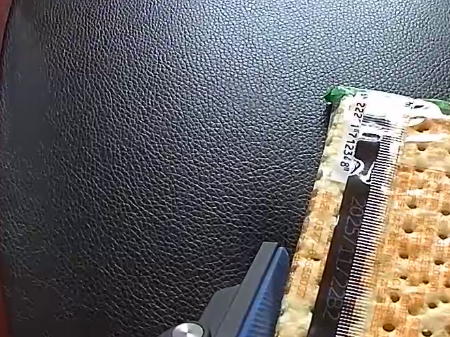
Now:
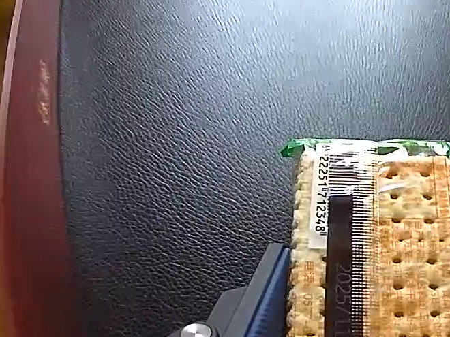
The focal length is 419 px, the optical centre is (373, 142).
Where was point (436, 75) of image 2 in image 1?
out of view
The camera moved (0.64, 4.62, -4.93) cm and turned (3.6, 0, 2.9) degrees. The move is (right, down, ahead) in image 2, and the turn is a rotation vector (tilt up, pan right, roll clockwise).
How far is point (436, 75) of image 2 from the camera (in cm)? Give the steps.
In image 1: out of view, so can't triangulate
Estimated depth ~ 20.4 cm
